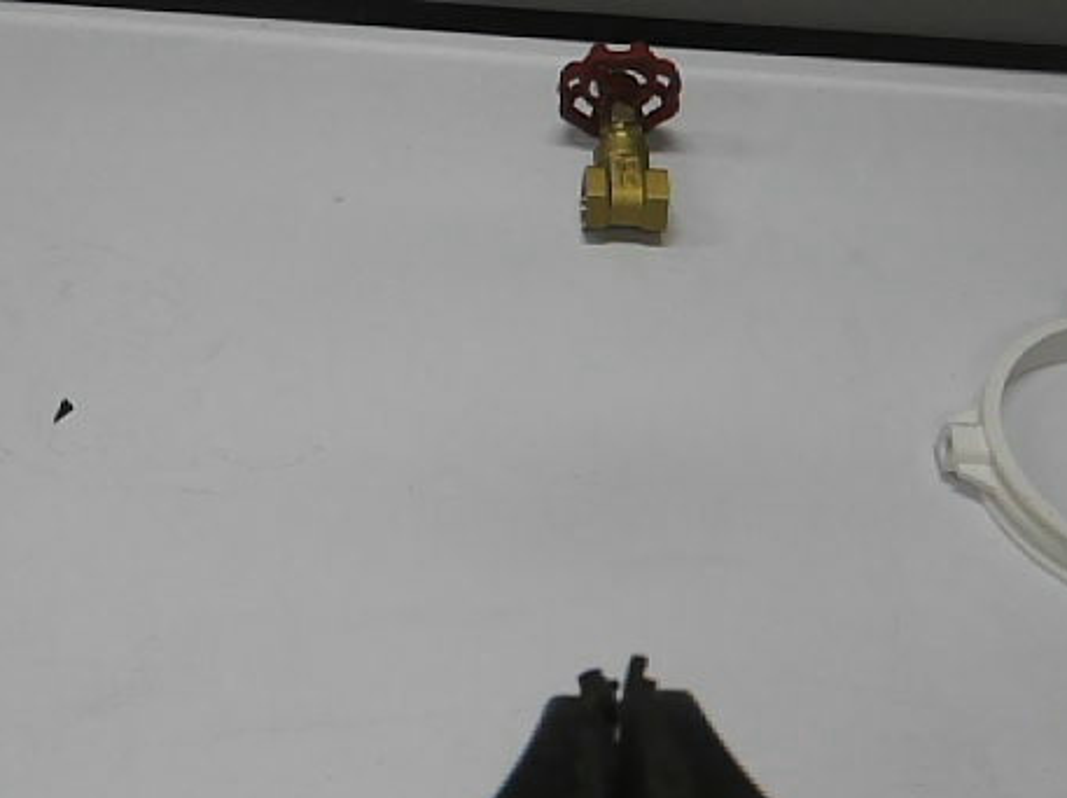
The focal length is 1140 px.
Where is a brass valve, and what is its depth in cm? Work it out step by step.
Pixel: (619, 94)
Opposite edges: (621, 50), (621, 225)
Span in pixels = 225 - 50 = 175 px
Actual span ≈ 7.4 cm
Depth = focal length · actual span / span in pixels = 1140 · 7.4 / 175 = 48.2 cm
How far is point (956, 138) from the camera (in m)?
0.529
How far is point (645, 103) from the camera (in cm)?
48.2
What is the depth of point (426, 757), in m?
0.338
